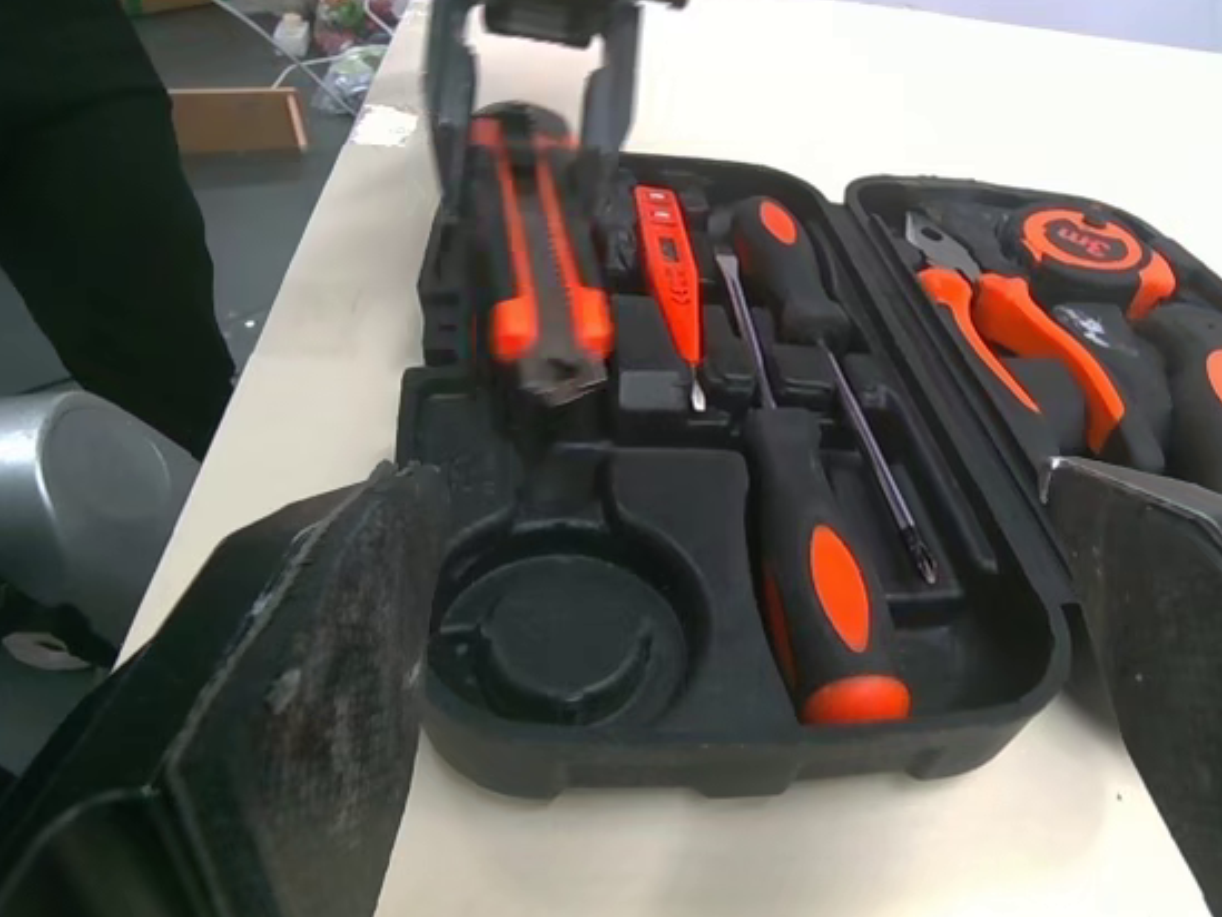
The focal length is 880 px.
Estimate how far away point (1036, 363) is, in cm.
27.6
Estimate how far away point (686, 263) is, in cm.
29.6
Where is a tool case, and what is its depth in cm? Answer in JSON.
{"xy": [604, 637], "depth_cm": 18.6}
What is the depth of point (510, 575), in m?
0.195
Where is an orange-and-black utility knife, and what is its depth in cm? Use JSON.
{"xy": [548, 317], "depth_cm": 22.5}
